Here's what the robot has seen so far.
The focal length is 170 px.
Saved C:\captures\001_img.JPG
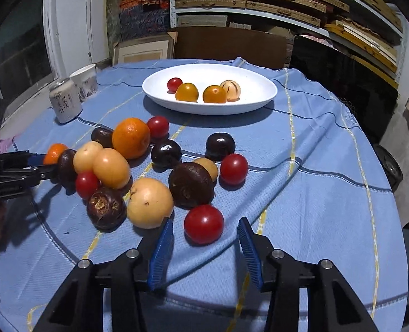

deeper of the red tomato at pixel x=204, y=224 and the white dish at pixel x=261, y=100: The white dish
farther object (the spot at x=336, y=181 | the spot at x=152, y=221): The spot at x=336, y=181
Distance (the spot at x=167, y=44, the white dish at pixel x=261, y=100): 1260 mm
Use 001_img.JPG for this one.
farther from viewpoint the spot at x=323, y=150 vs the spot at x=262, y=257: The spot at x=323, y=150
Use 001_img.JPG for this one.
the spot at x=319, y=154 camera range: 202 mm
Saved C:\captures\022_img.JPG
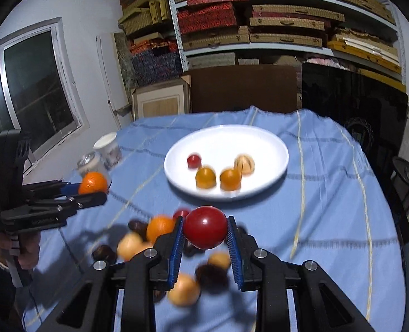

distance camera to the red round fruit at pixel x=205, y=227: 100 mm
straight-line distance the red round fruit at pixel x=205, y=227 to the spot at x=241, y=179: 222 mm
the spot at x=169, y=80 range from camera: 1363 mm
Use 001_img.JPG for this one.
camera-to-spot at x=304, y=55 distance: 809 mm
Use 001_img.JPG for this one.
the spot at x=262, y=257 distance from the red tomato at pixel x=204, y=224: 53 mm
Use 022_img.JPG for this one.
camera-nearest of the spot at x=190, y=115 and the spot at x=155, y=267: The spot at x=155, y=267
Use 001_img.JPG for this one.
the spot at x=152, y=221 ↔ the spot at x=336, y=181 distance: 213 mm
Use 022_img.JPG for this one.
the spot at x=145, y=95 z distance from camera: 1446 mm
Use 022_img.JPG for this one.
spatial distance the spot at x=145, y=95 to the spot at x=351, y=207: 1652 mm
